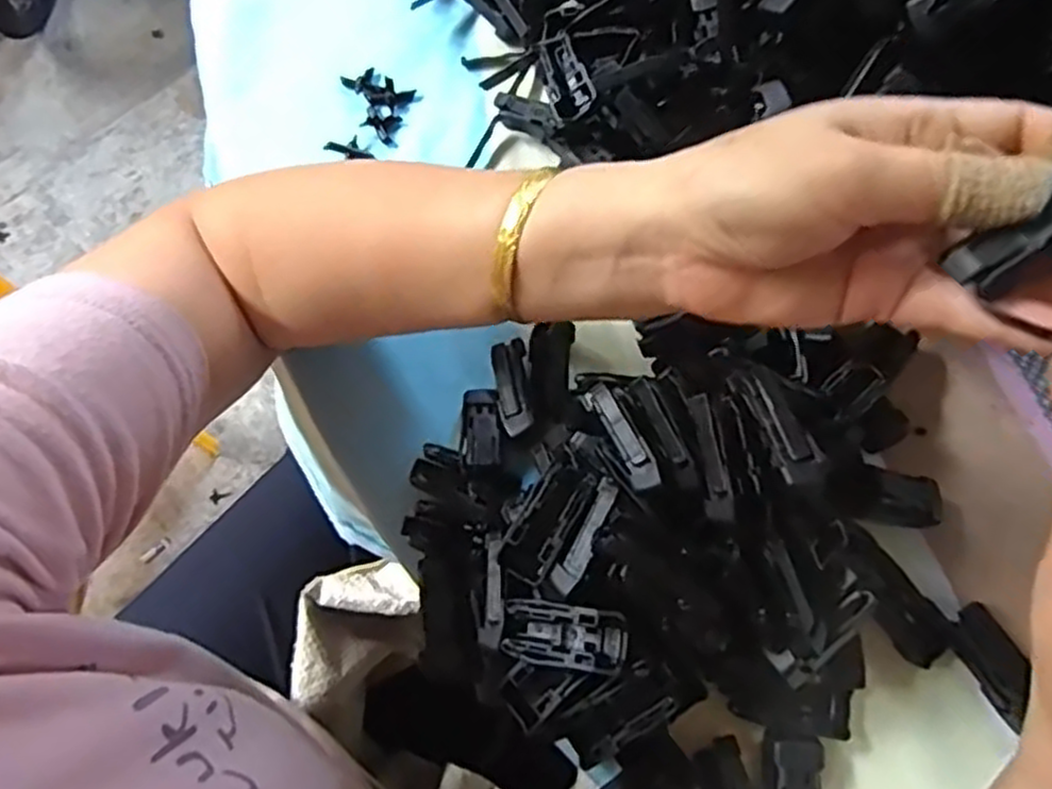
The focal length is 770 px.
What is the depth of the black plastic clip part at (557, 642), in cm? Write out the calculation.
Opposite edges: (503, 628), (628, 648)
Actual size ~ 4.6 cm
Size in the image = sqrt((628 - 503)**2 + (648 - 628)**2) = 127 px
Distance from the camera = focal length * actual size / size in the image = 770 * 4.6 / 127 = 27.9 cm
